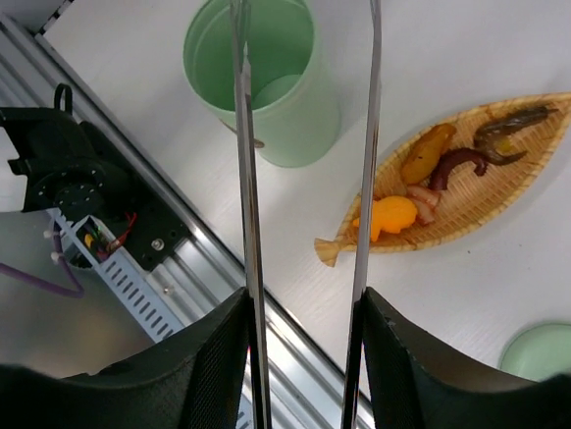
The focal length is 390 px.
**Question:** Along the approach direction, how far is the leaf-shaped dish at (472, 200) past the fingertips in mm? Answer in JSON.
**Answer:** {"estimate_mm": 192}

**Question:** How far left/right must the TCP travel to sit in line with the leaf-shaped dish in mm? Answer in JSON. Use signs: + is right.
**Answer:** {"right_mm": 161}

